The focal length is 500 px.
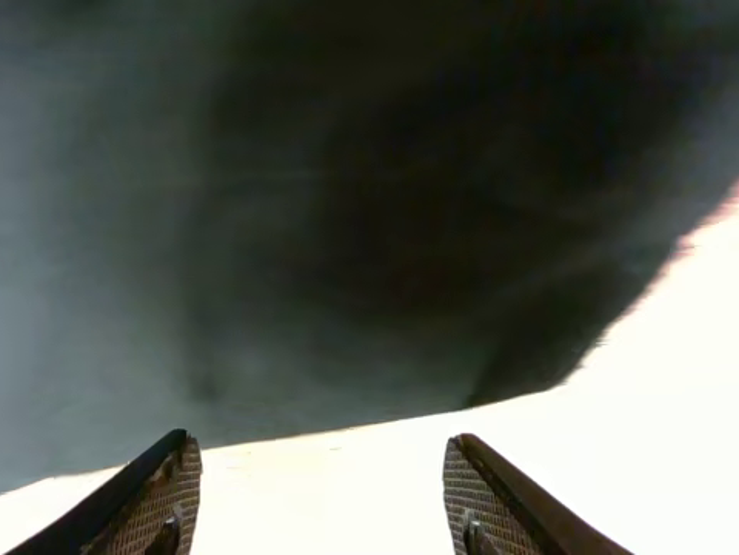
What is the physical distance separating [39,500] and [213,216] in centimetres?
13.6

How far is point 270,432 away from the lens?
0.416 feet

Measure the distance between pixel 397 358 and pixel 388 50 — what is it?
62mm

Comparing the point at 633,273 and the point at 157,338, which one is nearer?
the point at 633,273

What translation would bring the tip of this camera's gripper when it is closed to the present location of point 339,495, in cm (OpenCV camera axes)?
(0.1, 2.4, 3.9)

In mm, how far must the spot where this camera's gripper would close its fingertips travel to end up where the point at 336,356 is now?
25

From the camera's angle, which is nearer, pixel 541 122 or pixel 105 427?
pixel 541 122

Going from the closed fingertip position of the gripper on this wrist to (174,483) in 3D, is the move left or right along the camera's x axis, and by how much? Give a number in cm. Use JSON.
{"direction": "left", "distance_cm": 2.3}

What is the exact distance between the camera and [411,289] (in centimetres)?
10.2

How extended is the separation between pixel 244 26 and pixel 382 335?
0.213ft

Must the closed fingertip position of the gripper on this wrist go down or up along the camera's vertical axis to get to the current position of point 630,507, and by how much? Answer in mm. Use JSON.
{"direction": "down", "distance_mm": 18}

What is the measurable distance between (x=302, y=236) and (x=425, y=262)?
25 millimetres

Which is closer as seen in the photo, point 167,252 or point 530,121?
point 530,121

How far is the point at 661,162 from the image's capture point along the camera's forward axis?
0.09m

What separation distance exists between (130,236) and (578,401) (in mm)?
102

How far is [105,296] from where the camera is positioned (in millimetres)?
115

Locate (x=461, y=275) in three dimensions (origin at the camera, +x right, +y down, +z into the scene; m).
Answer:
(0.017, 0.000, 0.099)

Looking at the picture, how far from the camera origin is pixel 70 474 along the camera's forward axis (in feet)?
0.50

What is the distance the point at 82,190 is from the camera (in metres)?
0.10

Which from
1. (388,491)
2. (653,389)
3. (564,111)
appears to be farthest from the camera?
(388,491)

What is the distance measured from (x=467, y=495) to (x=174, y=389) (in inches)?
3.09

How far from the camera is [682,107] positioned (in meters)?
0.08

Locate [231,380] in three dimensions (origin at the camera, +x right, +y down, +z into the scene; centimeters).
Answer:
(-3.4, 2.5, 12.1)

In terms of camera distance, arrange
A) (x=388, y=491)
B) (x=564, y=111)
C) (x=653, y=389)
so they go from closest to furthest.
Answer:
(x=564, y=111), (x=653, y=389), (x=388, y=491)

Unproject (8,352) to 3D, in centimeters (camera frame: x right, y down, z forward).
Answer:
(-10.1, 2.1, 13.0)

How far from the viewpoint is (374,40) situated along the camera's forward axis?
0.267 feet

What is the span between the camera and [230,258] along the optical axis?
0.343ft
